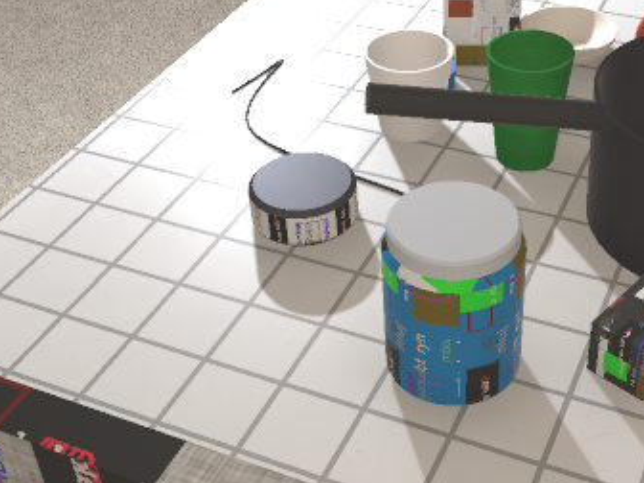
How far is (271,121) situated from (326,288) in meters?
0.236

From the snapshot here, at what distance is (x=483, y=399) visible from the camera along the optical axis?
67.4 centimetres

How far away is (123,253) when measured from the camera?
82.7 cm

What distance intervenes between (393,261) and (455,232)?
41 mm

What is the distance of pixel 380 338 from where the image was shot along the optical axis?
0.734 metres

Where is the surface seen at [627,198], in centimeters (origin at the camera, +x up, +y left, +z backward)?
(3.0, -21.6, -73.4)

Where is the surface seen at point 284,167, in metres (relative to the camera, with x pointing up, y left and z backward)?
(0.059, 0.030, -0.840)

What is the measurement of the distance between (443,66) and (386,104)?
0.174m

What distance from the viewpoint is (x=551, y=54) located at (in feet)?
2.801

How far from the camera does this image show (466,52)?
1003 millimetres

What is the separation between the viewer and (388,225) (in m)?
0.637

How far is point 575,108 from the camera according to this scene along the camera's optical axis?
2.398 feet

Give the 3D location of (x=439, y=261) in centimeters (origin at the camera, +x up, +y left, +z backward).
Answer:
(-1.2, -6.8, -60.7)

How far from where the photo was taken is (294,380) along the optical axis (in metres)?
0.710

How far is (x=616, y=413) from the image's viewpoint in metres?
0.666
